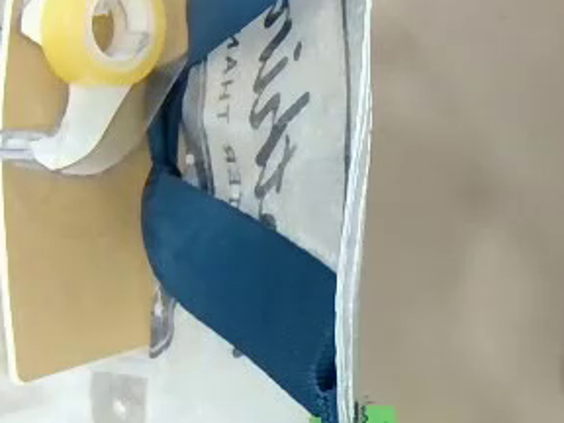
Distance of pixel (75,6) from the lens?
[A] 40.9 centimetres
[B] 21.3 centimetres
B
Distance of pixel (425,122) from the lens?
[A] 21.8 centimetres
[B] 35.2 centimetres
B
Distance of pixel (500,322) from the lens?
[A] 17.7 centimetres
[B] 35.4 centimetres
[C] 70.8 centimetres
[D] 8.9 centimetres
B
Distance of pixel (506,73) from the lens?
[A] 52.5 centimetres
[B] 34.4 centimetres
[C] 79.9 centimetres
B
